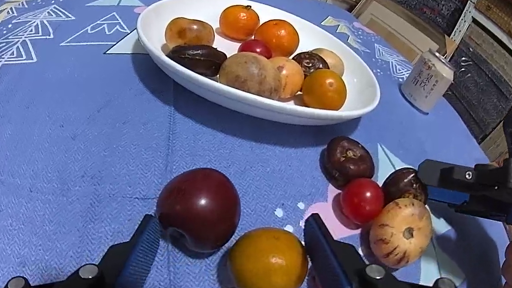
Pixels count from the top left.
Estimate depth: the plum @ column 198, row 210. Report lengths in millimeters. 109 mm
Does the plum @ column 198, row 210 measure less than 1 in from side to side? No
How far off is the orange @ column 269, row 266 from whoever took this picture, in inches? 4.0 in
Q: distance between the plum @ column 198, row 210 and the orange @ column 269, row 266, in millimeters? 38 mm
